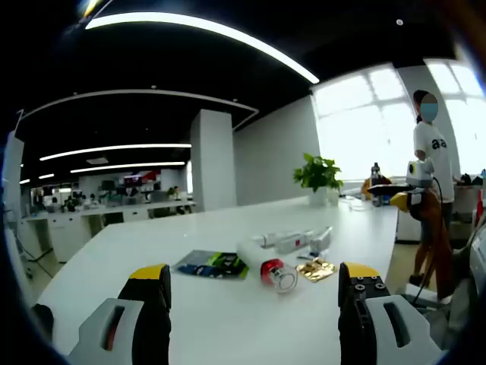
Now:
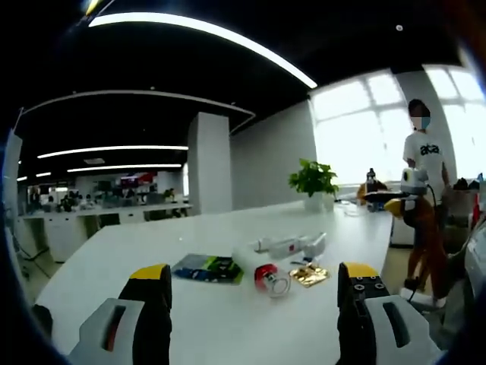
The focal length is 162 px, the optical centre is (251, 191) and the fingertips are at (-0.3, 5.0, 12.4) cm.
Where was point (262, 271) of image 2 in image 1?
[268, 266]
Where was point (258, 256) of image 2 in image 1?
[264, 251]
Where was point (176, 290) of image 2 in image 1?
[177, 289]
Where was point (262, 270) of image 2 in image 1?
[268, 265]
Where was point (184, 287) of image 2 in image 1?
[188, 284]
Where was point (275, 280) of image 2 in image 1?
[281, 275]
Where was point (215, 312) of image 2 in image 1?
[220, 308]
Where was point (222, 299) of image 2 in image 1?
[226, 296]
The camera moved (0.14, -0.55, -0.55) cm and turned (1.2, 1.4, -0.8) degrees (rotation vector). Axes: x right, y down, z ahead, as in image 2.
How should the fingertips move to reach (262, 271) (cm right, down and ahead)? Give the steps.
Match in image 1: (268, 266)
Lens distortion: small
With the camera's turn undone = (268, 266) rotated by (-1.2, -1.4, 0.8) degrees = (263, 270)
Shift in x = 263 - 262 = 1 px, too small to triangulate
Depth: about 24.3 cm
Right of the camera: about 1.8 cm
Down from the camera: about 13.1 cm
Offset = (right, down, depth) - fingertips = (1.8, 13.1, 24.3) - (-0.3, 5.0, 12.4) = (2.1, 8.1, 11.9) cm
Would the fingertips close on that exact spot? no
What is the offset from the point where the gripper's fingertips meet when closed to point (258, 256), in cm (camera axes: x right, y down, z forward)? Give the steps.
Match in image 1: (264, 251)
Lens distortion: small
With the camera's turn undone = (264, 251) rotated by (-1.2, -1.4, 0.8) degrees = (259, 255)
Shift in x = 259 - 258 = 1 px, too small to triangulate
Depth: about 29.3 cm
Right of the camera: about 1.4 cm
Down from the camera: about 12.4 cm
Offset = (right, down, depth) - fingertips = (1.4, 12.4, 29.3) - (-0.3, 5.0, 12.4) = (1.7, 7.4, 16.9) cm
Would the fingertips close on that exact spot? no
